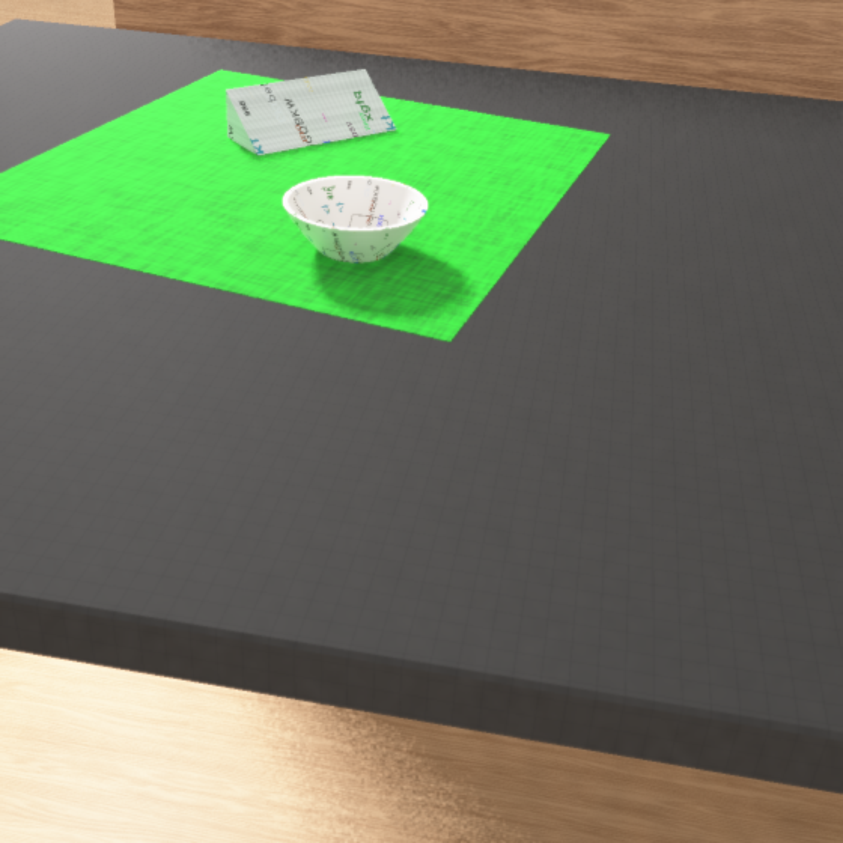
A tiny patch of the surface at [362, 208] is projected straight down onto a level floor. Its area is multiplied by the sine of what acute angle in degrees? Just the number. 38
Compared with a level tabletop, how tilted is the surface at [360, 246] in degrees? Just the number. 54
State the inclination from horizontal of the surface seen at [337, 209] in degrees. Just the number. 52
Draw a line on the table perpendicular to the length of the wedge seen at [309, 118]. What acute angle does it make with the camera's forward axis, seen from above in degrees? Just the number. 37
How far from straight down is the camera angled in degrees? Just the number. 57
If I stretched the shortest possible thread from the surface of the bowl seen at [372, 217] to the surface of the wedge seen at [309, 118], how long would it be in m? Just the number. 0.135
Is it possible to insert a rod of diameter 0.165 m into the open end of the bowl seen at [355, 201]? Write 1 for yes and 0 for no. 0
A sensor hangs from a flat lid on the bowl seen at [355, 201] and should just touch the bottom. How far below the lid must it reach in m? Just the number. 0.028
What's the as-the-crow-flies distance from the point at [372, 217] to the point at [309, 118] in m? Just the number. 0.187
